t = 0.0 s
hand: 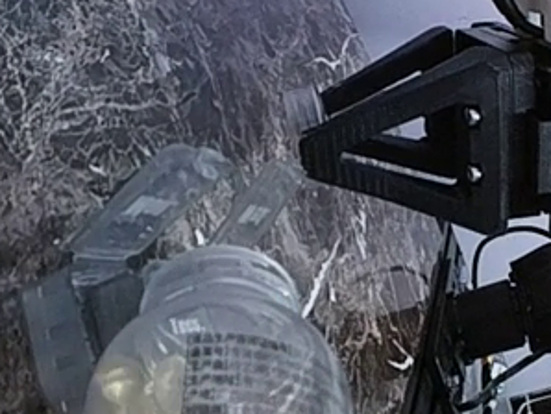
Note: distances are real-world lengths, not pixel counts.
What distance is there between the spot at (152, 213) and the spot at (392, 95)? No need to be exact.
11 centimetres
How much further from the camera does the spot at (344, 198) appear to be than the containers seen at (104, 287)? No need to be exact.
26 centimetres
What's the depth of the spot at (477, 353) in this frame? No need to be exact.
53 centimetres
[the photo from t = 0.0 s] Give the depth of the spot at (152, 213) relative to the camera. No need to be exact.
15 centimetres
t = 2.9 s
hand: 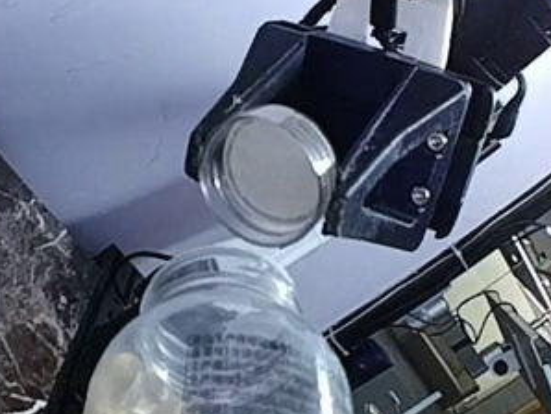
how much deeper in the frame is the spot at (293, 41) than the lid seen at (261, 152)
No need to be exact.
5 centimetres
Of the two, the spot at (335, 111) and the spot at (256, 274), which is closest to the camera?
the spot at (256, 274)
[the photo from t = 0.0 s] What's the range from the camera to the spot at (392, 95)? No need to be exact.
22 centimetres
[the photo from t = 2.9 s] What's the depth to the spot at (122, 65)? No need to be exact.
73 centimetres
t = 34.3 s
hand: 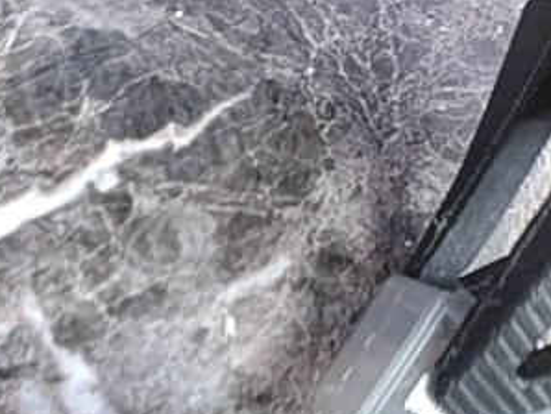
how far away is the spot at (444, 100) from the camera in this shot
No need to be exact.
16 centimetres
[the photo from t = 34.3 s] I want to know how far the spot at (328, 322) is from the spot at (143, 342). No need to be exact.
4 centimetres
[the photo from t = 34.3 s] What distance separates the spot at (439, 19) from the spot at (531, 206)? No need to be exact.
6 centimetres
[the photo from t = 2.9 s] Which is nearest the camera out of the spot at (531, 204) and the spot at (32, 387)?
the spot at (32, 387)
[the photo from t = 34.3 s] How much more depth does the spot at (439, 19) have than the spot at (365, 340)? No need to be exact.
5 centimetres
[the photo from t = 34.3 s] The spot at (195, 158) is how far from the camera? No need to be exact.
12 centimetres
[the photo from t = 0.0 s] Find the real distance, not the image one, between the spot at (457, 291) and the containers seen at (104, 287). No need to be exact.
50 centimetres
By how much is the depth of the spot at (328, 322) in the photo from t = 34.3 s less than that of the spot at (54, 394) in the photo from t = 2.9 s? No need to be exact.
37 centimetres
